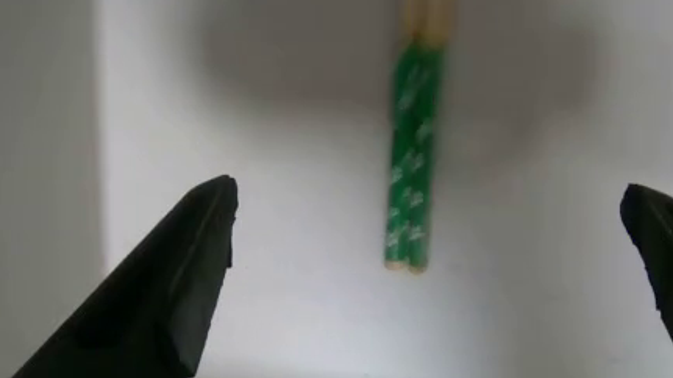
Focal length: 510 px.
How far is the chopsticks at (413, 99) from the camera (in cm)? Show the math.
True span ≈ 1.5 cm
Edges: (391, 97), (439, 102)
Apparent span = √((439 - 391)² + (102 - 97)²) = 48 px
Distance = focal length × true span / apparent span = 510 × 1.5 / 48 = 15.9 cm
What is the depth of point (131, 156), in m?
0.170
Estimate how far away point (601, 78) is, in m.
0.150
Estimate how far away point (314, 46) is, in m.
0.154
